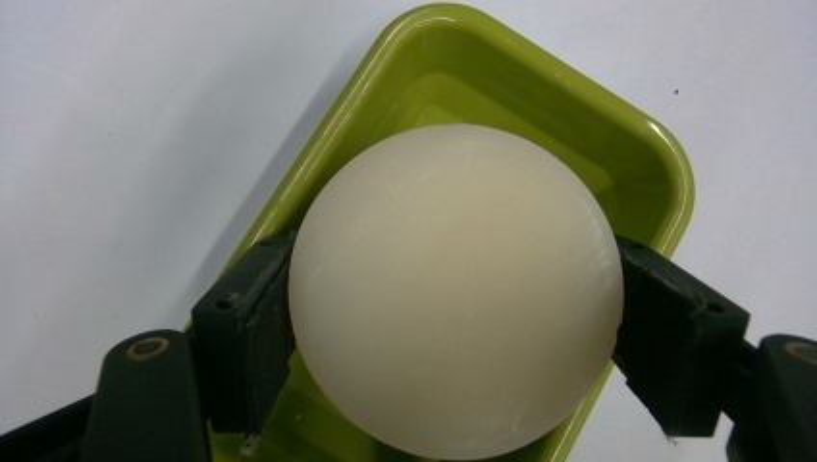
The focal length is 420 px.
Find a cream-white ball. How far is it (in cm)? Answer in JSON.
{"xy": [457, 299], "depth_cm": 7.2}
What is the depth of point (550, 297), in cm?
7.3
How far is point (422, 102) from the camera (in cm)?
12.8
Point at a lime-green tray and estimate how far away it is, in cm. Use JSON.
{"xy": [451, 70], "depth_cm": 12.1}
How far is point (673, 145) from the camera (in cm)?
10.7
